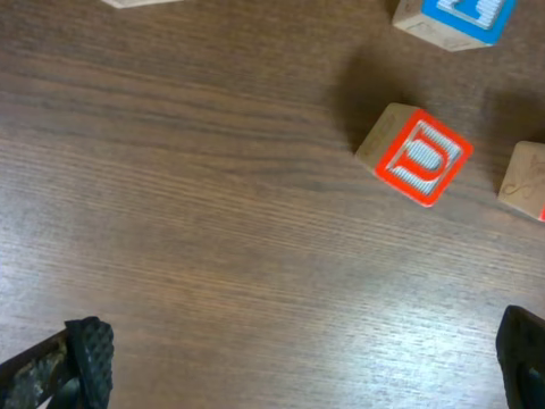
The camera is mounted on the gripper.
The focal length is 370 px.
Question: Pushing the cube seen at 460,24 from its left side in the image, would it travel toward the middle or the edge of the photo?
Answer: the edge

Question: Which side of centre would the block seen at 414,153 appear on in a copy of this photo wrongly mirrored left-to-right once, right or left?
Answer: left

